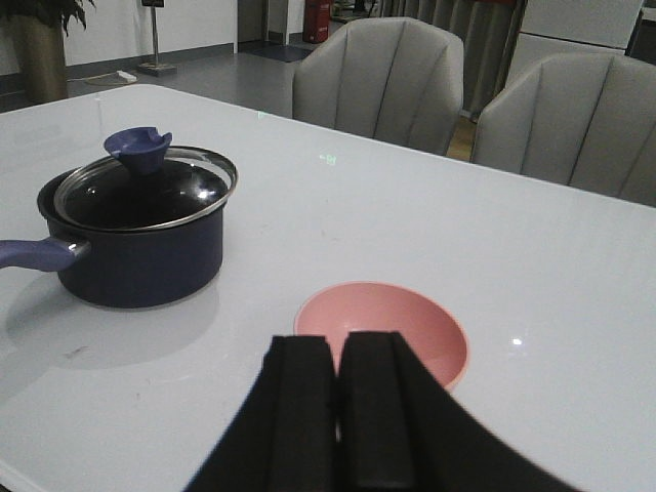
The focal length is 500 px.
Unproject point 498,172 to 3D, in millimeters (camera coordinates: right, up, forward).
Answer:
(304, 108, 887)

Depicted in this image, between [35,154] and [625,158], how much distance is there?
1.198m

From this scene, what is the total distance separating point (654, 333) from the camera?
52.3 centimetres

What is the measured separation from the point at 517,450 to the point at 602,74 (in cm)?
110.9

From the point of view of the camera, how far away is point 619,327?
0.527 meters

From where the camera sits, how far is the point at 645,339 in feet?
1.681

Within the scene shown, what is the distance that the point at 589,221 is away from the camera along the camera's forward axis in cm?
74.4

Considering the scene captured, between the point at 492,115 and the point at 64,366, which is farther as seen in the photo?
the point at 492,115

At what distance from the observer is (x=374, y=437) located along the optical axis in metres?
0.082

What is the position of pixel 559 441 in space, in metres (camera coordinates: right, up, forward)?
(0.179, -0.158, 0.389)

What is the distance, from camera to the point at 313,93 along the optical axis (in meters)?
1.419

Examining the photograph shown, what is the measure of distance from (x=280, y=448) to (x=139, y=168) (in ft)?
1.437

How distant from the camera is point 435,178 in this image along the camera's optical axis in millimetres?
833

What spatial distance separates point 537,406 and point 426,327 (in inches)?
4.22

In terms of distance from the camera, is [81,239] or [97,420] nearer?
[97,420]

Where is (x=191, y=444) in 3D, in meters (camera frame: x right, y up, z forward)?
(-0.093, -0.146, 0.354)

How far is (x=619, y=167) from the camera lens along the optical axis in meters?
1.179

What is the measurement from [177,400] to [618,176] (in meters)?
1.153

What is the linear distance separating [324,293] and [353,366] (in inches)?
12.95

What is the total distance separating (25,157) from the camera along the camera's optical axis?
0.752 metres

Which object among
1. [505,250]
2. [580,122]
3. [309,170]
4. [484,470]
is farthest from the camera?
[580,122]

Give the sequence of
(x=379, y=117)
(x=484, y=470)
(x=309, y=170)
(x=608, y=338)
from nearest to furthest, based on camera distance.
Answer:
1. (x=484, y=470)
2. (x=608, y=338)
3. (x=309, y=170)
4. (x=379, y=117)

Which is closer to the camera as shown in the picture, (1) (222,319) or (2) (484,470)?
(2) (484,470)
